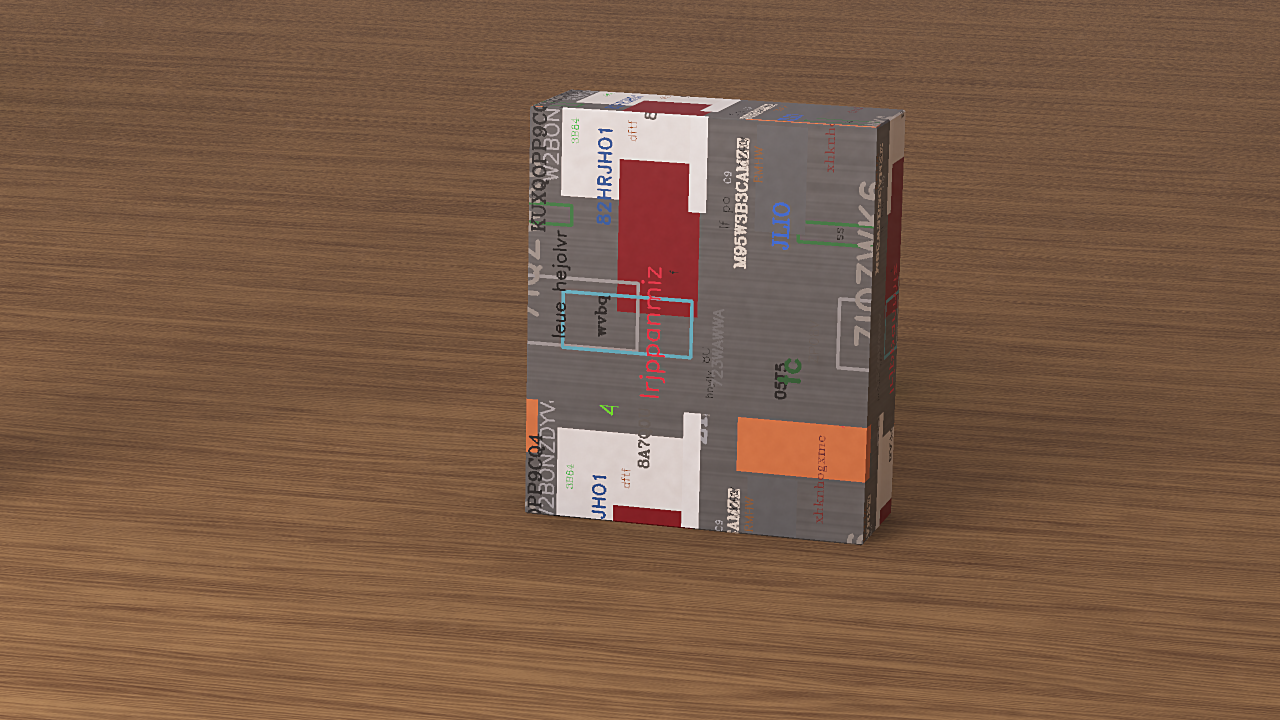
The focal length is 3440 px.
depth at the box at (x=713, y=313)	1.58 metres.
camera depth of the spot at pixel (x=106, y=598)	1.47 metres.
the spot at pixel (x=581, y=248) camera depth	1.59 metres.
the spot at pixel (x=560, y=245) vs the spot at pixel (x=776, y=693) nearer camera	The spot at pixel (x=776, y=693).
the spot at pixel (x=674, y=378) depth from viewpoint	1.59 metres.
